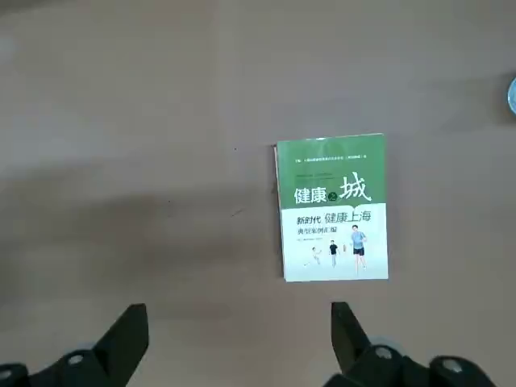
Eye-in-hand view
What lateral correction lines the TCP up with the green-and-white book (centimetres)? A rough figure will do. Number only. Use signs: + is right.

+13

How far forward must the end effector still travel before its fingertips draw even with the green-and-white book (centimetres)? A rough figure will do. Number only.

36

